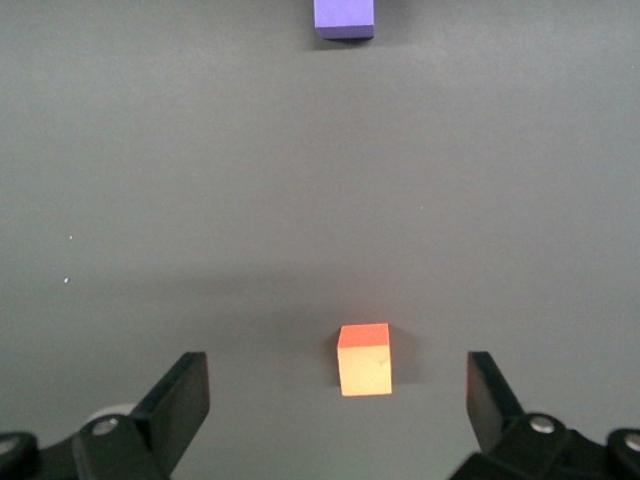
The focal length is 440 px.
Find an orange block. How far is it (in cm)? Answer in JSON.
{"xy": [363, 346], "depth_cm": 51.3}
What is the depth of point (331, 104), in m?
0.52
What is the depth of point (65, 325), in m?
0.59
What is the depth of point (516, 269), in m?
0.54
